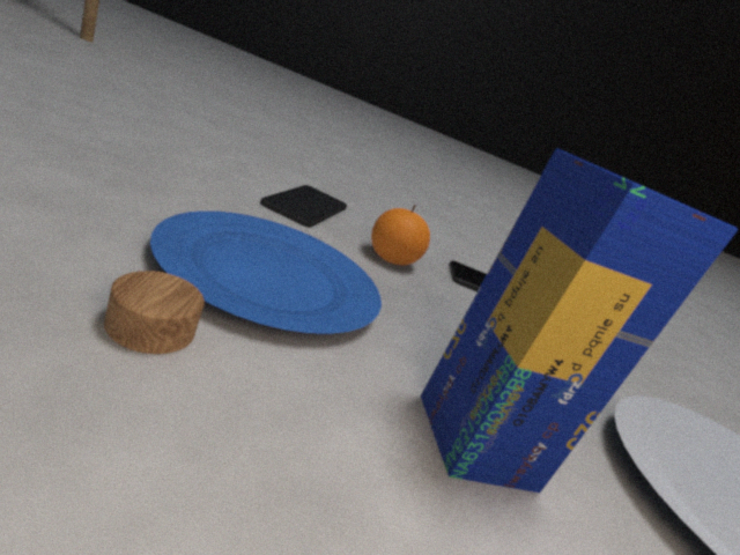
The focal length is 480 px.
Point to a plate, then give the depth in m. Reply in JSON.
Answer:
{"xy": [266, 272], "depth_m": 0.440}

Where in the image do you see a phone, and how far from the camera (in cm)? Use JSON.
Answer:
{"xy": [304, 205], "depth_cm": 64.5}

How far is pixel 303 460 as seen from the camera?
0.27 meters

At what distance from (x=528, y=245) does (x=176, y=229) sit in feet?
0.99

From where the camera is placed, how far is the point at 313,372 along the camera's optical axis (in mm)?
342

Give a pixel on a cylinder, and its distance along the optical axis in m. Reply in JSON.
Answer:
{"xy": [153, 312], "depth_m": 0.284}

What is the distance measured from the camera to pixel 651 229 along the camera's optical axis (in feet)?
0.78

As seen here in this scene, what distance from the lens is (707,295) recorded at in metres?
1.40

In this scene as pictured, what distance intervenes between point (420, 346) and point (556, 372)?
0.580 ft

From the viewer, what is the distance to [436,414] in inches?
13.22

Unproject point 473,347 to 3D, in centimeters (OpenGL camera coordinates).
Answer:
(6.8, -4.6, -31.5)

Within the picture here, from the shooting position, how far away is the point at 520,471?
1.009 ft

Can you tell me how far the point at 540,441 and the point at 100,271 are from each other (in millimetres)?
325

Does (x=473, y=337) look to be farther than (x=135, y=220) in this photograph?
No

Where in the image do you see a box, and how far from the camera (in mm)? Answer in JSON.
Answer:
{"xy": [562, 320], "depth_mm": 256}

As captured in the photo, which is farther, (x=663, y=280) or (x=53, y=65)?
(x=53, y=65)

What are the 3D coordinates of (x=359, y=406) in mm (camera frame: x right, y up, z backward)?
(-8, -88, -328)

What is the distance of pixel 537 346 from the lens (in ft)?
0.86

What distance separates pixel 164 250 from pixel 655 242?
0.34m

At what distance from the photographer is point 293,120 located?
126.5cm

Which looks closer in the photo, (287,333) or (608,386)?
(608,386)
